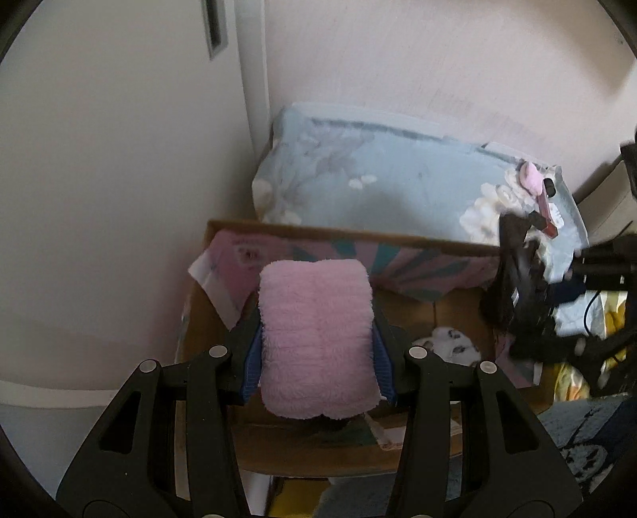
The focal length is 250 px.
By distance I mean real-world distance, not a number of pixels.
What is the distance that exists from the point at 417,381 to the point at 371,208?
0.778 ft

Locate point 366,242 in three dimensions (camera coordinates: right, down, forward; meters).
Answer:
(0.037, -0.014, 0.180)

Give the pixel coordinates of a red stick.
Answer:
(546, 215)

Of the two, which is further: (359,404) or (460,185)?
(460,185)

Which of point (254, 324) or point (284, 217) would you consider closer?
point (254, 324)

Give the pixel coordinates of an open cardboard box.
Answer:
[394, 455]

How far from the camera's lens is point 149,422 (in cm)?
4.3

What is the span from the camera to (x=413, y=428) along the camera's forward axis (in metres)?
0.047

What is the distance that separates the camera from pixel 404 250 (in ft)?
0.606

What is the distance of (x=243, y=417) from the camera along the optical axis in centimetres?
19.6

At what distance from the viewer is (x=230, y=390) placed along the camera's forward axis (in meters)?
0.063

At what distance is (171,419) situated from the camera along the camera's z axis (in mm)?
57

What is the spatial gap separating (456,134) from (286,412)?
48.2cm

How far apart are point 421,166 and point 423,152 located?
0.041m

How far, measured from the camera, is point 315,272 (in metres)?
0.114

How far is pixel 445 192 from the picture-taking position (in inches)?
11.94

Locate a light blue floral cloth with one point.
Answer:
(378, 179)

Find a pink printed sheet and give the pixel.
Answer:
(319,255)

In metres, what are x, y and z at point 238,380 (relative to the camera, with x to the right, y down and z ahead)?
(-0.025, 0.037, 0.067)

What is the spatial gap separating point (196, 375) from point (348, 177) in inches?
11.26

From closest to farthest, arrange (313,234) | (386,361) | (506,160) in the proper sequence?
(386,361)
(313,234)
(506,160)
